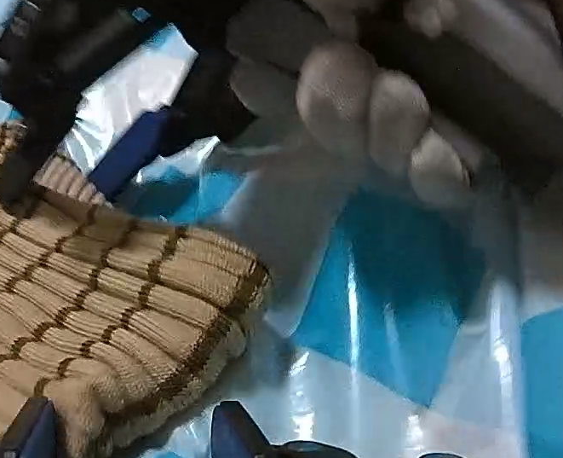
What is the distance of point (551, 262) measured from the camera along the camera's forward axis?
18.8cm

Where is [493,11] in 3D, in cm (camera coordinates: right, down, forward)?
(5.2, -5.0, 13.9)

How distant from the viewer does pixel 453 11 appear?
0.467 feet

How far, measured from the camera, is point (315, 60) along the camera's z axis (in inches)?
6.33

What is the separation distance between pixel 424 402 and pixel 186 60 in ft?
0.766

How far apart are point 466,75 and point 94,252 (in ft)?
0.448

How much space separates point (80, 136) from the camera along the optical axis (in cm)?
30.0

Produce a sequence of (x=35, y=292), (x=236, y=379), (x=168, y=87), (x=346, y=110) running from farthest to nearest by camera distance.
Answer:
(x=168, y=87) → (x=35, y=292) → (x=236, y=379) → (x=346, y=110)

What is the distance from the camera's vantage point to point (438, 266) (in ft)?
0.641

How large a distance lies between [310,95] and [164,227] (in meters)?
0.075

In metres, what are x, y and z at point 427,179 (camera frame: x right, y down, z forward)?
(0.036, -0.012, 0.155)

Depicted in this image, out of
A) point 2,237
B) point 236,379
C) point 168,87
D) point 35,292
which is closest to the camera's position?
point 236,379

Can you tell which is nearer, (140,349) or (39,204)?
(140,349)

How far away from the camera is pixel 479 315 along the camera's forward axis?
0.181 metres

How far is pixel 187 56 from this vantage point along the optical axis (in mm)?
336

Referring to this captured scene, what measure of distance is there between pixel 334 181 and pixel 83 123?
0.468 ft

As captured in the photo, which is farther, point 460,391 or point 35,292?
point 35,292

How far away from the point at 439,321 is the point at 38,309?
0.129 metres

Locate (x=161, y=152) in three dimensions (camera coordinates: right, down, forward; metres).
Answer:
(-0.049, -0.032, 0.257)

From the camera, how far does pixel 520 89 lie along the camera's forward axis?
0.138 metres

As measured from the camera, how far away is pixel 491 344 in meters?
0.174

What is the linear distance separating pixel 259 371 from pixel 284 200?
0.239 feet
